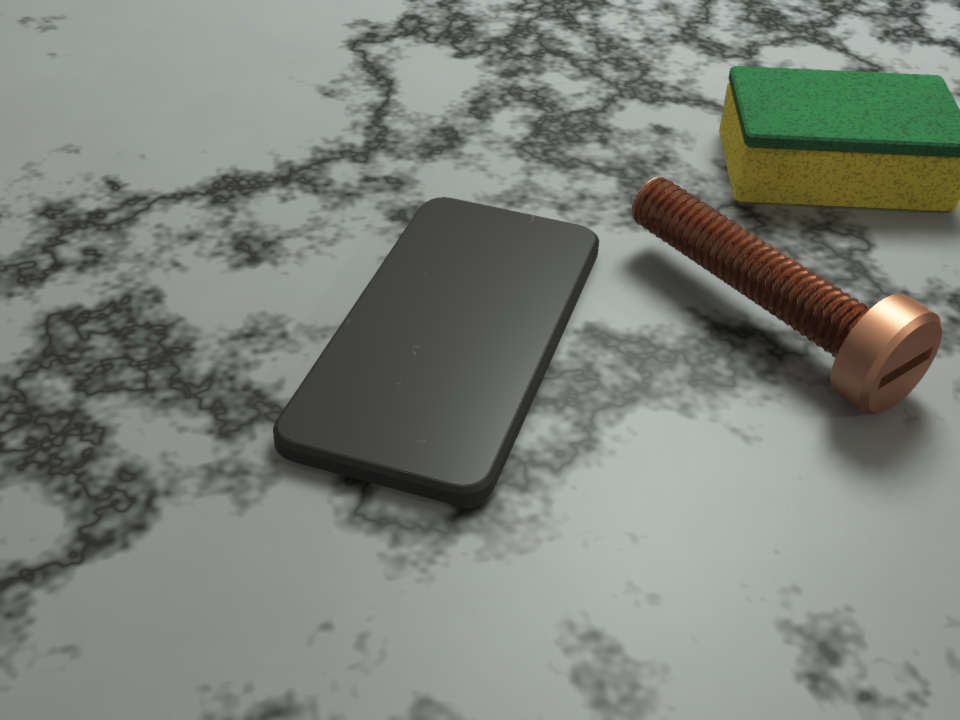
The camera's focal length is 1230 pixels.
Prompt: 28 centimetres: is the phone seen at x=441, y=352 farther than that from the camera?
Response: yes

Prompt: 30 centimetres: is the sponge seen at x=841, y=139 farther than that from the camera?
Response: yes

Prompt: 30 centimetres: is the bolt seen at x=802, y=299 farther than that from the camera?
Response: yes

